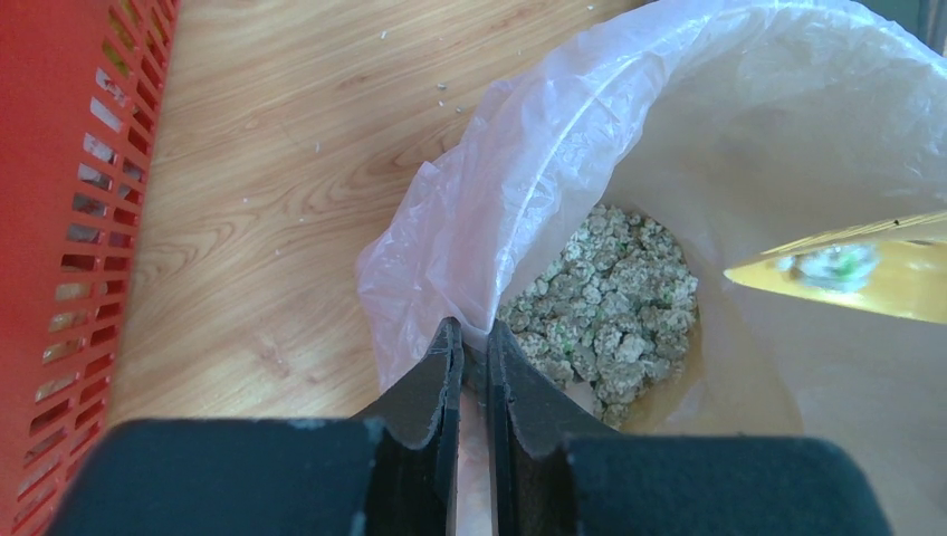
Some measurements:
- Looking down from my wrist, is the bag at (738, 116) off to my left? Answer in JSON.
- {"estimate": false}
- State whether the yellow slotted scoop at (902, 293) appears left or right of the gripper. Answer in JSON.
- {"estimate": "right"}
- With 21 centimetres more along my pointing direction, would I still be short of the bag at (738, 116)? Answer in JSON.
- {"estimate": false}
